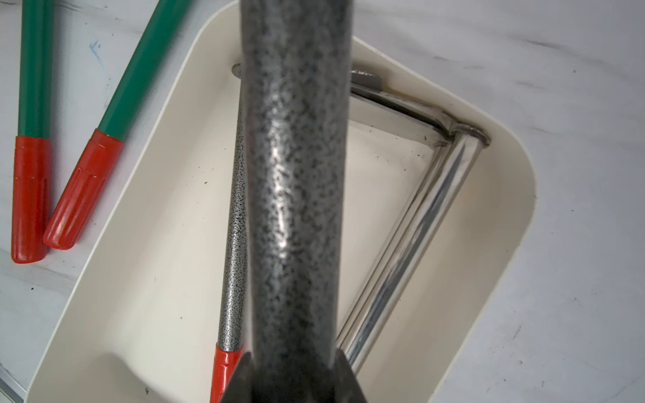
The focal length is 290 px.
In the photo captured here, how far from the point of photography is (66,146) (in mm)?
249

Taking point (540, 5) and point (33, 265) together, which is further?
point (540, 5)

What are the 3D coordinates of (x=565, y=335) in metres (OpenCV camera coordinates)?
(0.227, 0.119, 0.296)

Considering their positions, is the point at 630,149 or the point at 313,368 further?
the point at 630,149

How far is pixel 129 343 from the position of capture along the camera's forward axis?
10.02 inches

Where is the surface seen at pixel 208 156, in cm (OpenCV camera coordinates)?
(-10.9, -4.0, 26.1)

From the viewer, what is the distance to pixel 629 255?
0.301 m

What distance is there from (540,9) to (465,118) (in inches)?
6.63

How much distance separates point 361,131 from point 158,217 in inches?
8.06

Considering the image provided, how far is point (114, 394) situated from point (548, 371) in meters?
0.409

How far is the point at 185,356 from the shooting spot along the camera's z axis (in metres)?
0.260

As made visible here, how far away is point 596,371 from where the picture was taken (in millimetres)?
300

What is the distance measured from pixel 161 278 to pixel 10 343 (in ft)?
0.543

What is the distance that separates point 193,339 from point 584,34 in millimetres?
455

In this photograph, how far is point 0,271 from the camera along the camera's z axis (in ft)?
0.802

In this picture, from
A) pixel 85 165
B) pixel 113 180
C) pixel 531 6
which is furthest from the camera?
pixel 531 6

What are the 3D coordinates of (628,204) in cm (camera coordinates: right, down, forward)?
(28.2, 0.3, 30.1)

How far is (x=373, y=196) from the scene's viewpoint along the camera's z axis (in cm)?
27.6

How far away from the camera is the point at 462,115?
0.214m

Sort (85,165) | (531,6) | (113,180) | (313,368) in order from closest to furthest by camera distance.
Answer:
(313,368) → (85,165) → (113,180) → (531,6)

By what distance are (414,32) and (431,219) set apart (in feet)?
0.551

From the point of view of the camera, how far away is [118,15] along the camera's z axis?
0.252m
